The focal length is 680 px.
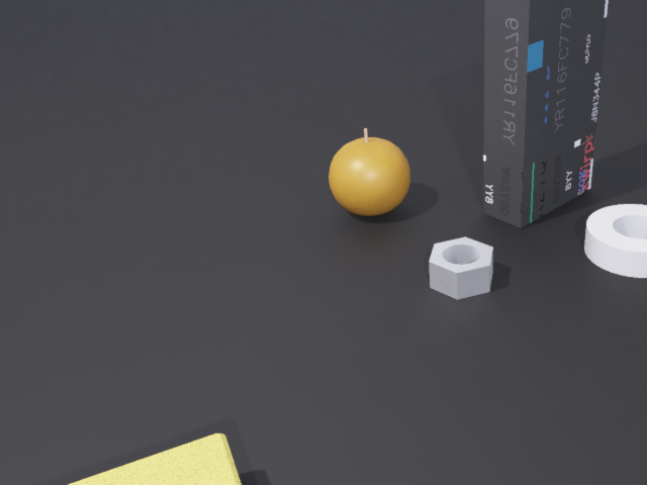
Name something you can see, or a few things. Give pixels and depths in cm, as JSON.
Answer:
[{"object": "nut", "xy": [461, 276], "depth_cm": 42.1}]

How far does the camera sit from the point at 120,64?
3.417 feet

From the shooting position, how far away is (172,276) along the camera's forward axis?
494 millimetres

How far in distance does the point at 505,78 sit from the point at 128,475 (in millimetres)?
332

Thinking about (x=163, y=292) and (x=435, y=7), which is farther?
(x=435, y=7)

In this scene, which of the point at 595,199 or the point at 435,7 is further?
the point at 435,7

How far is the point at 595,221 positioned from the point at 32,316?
1.263 ft

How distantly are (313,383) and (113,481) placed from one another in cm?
12.0

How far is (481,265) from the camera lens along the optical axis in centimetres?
42.4

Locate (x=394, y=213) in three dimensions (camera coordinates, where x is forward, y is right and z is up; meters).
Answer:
(0.538, 0.056, 0.023)

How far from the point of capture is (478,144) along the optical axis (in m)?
0.637

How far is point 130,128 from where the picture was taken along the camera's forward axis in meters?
0.781

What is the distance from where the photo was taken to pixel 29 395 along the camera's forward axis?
0.398 m

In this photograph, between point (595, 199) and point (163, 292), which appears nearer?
point (163, 292)

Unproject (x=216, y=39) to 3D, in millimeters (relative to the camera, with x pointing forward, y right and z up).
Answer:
(1116, -172, 328)

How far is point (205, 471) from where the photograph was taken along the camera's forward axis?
0.963 feet

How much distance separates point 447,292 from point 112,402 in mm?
209

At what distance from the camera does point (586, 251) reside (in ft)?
1.492
